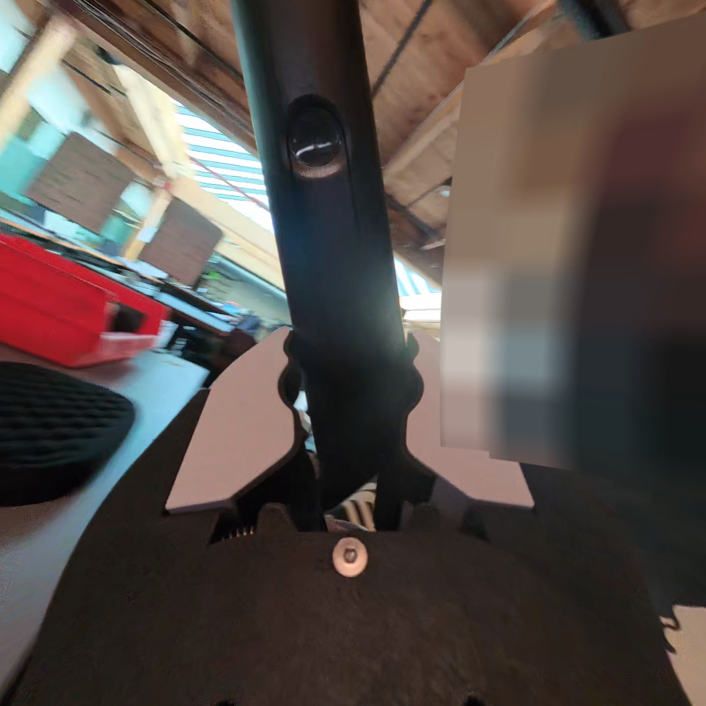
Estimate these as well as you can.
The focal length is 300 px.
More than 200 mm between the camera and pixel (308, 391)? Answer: Nope.
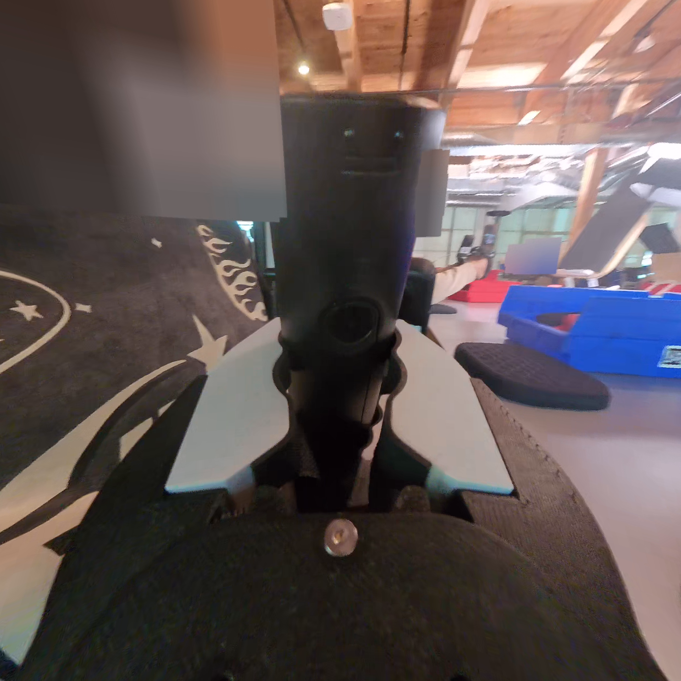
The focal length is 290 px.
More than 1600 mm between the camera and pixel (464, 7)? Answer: Yep.
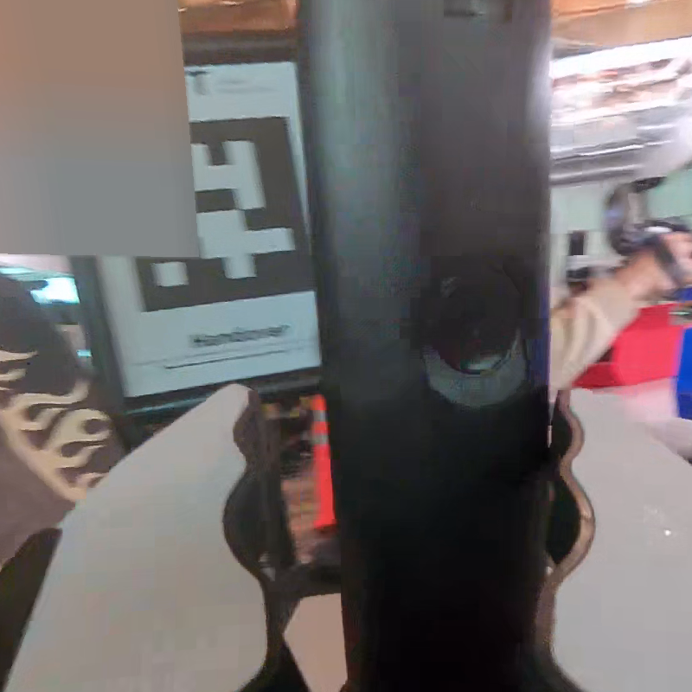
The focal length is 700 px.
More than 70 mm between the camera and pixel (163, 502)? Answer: Yep.
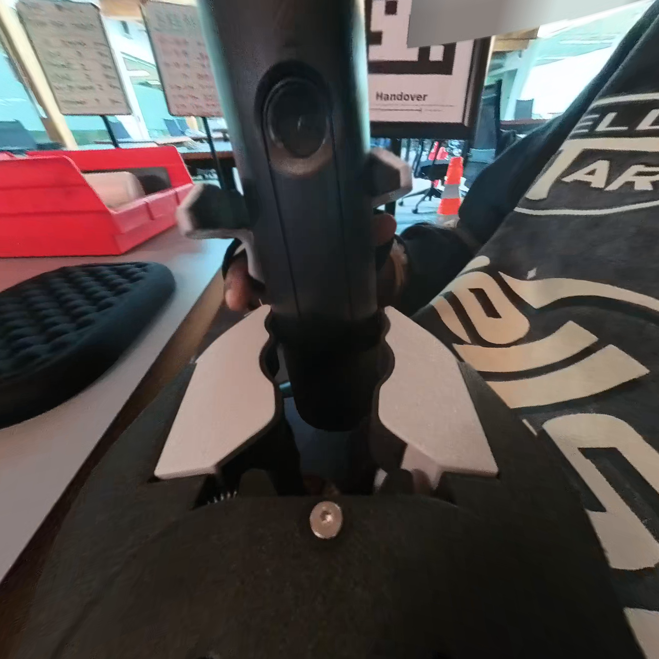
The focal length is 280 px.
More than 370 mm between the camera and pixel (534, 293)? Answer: Nope.
